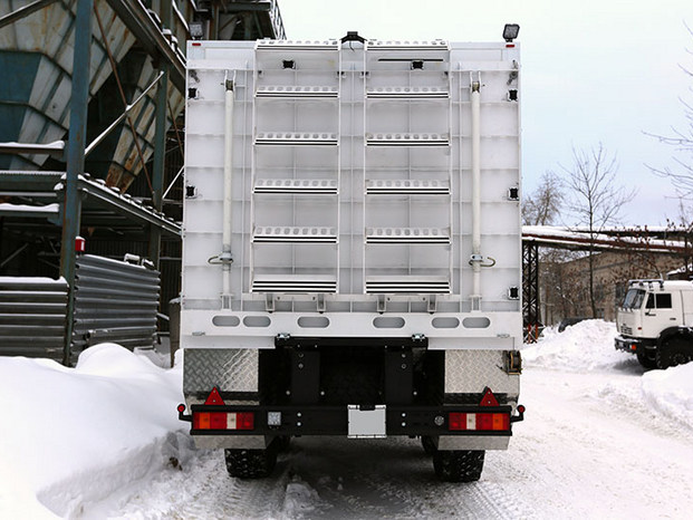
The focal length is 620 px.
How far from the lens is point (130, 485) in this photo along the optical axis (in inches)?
200

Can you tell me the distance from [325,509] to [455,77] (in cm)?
371

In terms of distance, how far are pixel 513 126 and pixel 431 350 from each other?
6.41 ft

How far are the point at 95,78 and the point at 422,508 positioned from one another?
10.3m

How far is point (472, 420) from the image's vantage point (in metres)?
4.84

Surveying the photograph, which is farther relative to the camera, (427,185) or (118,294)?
(118,294)

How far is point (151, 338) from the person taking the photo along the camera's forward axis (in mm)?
13238

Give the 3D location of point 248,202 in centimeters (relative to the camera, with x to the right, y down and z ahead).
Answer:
(-78, -46, 495)

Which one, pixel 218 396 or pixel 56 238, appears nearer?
pixel 218 396

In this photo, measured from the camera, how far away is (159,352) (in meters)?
15.8

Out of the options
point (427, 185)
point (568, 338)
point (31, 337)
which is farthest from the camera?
point (568, 338)

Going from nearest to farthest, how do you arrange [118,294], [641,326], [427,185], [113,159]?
[427,185], [118,294], [113,159], [641,326]

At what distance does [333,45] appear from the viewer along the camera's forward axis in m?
5.08

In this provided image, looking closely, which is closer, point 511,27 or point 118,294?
point 511,27

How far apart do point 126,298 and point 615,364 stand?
1548 cm

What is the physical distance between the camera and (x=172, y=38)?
1349 cm

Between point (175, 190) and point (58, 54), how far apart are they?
12.2 meters

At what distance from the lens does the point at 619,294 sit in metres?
35.3

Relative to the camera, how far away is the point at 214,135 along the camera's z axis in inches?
198

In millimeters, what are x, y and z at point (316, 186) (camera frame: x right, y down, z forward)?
(-235, -573, 4876)

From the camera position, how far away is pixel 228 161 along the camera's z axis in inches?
193

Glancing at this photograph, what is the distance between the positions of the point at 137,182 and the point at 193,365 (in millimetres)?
16974

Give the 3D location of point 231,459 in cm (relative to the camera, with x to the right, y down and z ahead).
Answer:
(-105, 182, 571)
